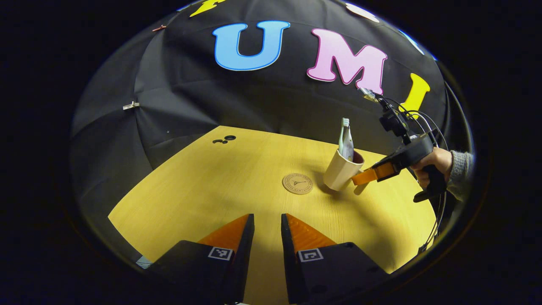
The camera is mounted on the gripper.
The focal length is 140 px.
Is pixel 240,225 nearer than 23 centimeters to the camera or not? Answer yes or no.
yes
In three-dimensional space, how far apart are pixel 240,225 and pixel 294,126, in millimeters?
577
